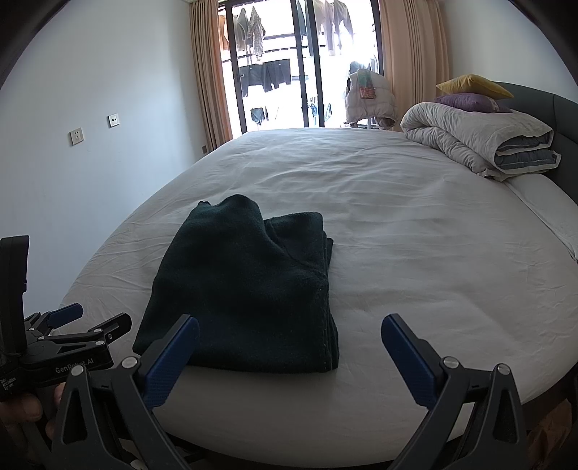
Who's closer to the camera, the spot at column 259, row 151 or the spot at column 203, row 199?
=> The spot at column 203, row 199.
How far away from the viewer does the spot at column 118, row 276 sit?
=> Roughly 0.327 m.
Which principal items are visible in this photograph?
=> A bed, dark cloth, pillows, a folded quilt, curtains, a window, hanging clothes, wall switches and grippers.
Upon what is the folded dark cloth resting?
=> On the bed.
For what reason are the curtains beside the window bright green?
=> The curtains are not bright green; they are beige or tan.
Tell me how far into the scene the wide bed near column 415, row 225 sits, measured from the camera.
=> Roughly 0.395 m.
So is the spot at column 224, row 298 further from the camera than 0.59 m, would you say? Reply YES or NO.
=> NO.
